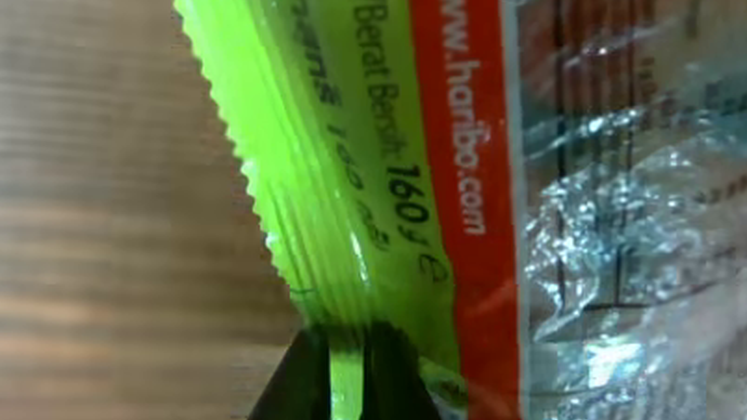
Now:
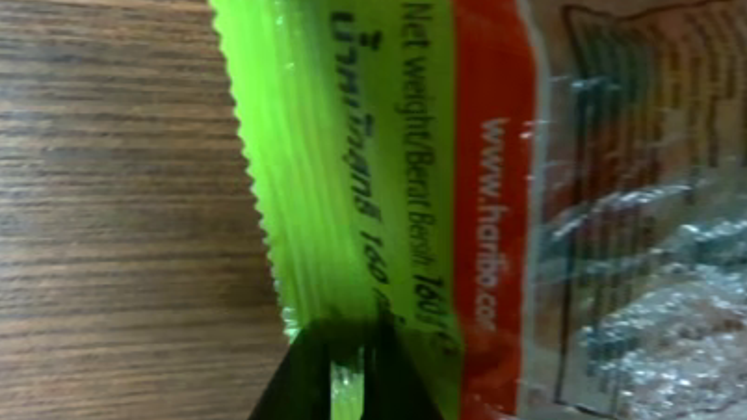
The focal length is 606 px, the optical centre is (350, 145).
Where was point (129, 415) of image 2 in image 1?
[67, 158]
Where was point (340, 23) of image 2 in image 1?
moved
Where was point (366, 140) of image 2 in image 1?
moved
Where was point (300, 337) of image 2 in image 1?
on the gripper
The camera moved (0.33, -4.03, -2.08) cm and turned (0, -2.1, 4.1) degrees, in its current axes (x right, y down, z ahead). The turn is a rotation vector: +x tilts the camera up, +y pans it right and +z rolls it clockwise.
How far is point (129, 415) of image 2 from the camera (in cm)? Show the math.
Match in image 1: (67, 158)
Lens distortion: small
With the camera's turn undone = (67, 158) rotated by (0, 2.1, -4.1) degrees = (95, 177)
Parallax in y = 177 - 415 = -238 px
Pixels from centre = 177 - 145 = 32 px
Depth = (focal length * move down - pixels from centre * move ahead) / parallax = (606 * (-4.03) - 32 * (-2.08)) / (-238) = (-2442.18 - (-66.56)) / (-238) = -2375.62 / (-238) = 10.0 cm
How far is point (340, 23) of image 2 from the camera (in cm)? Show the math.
Match in image 1: it moved, so can't triangulate
Depth ≈ 6.7 cm
